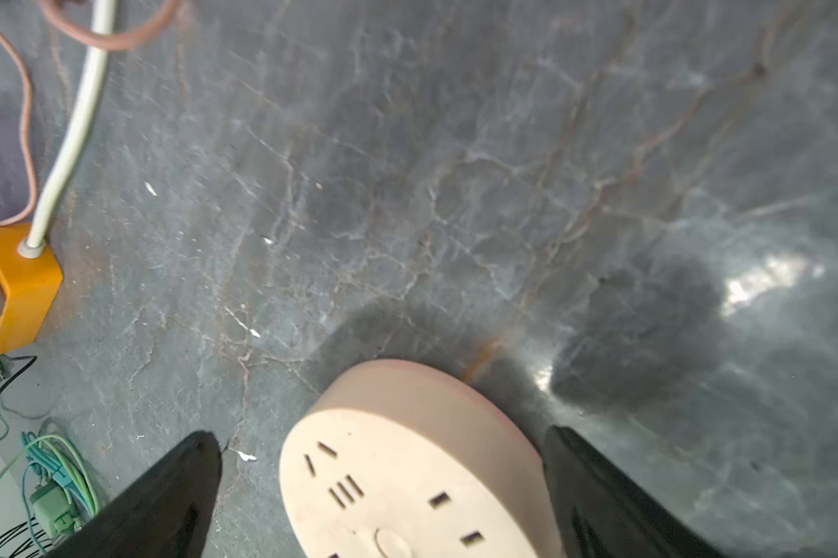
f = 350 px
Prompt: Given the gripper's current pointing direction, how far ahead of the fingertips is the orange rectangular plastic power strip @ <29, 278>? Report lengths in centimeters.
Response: roughly 16 cm

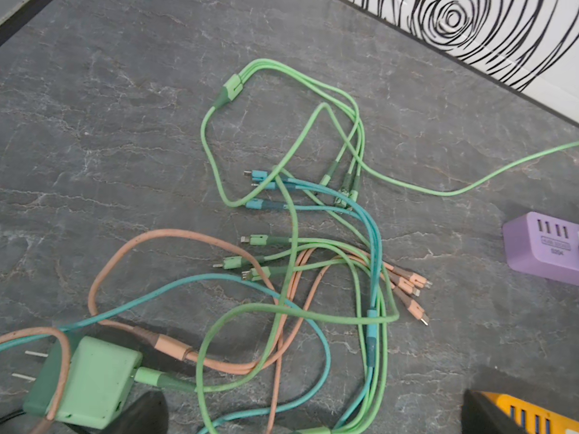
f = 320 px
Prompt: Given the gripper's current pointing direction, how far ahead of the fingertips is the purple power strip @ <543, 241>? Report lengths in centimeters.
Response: roughly 20 cm

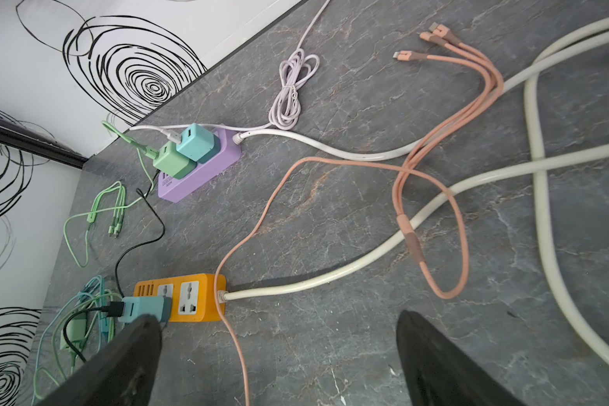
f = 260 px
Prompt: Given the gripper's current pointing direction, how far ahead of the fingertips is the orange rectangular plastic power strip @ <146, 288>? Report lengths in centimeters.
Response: roughly 20 cm

